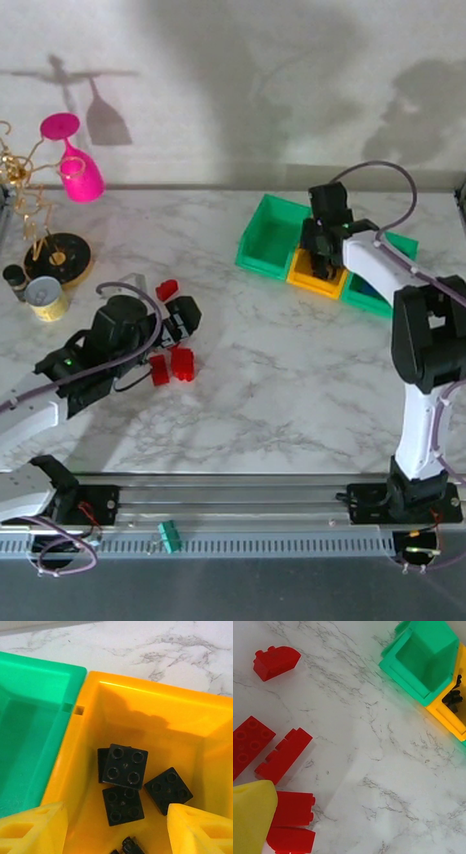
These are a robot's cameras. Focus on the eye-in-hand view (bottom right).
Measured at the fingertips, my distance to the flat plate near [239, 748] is 0.17 m.
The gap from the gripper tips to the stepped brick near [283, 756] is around 0.15 m.
